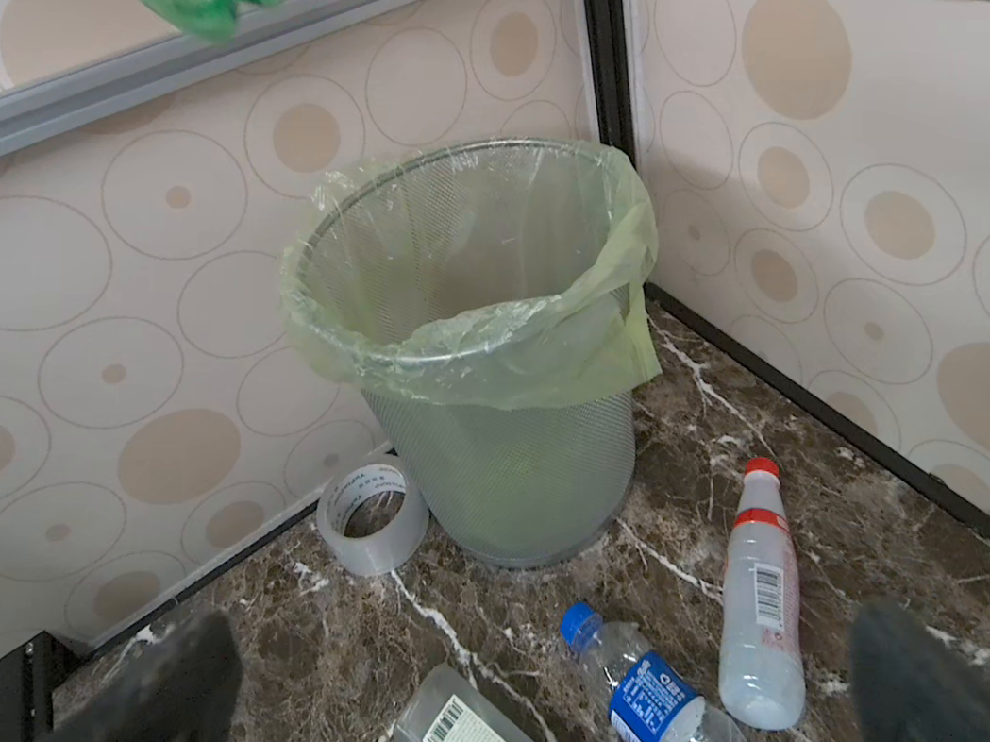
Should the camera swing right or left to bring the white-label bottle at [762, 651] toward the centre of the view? Right
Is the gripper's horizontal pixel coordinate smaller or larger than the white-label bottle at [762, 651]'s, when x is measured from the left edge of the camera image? Smaller
